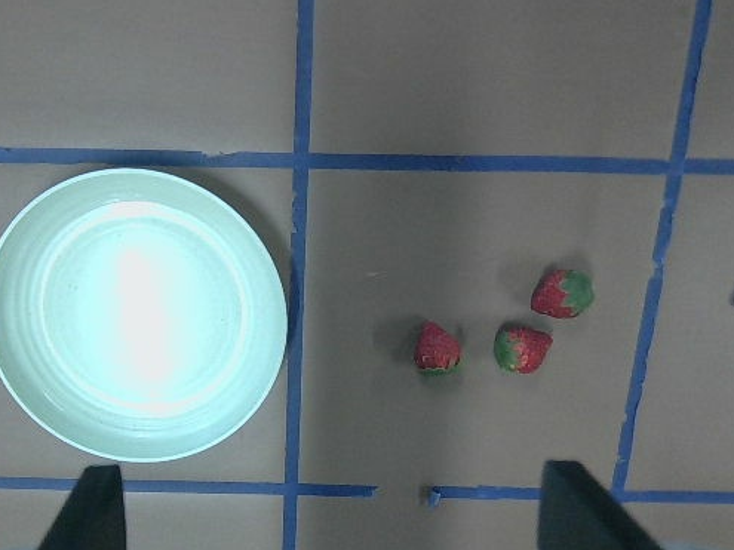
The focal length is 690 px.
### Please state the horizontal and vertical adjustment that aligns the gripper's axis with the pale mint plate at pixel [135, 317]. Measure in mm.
left: 116 and down: 27

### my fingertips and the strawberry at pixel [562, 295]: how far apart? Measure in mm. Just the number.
326

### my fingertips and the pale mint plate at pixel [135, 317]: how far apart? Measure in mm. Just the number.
327

